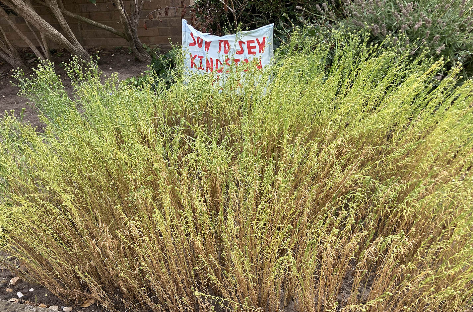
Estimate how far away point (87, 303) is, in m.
1.97
